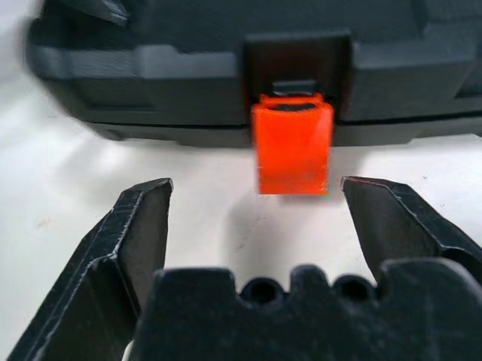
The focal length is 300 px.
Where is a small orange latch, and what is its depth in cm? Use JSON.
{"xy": [291, 127], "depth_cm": 10.4}
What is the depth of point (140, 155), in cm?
16.1
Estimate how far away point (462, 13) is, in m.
0.092
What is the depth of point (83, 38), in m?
0.114
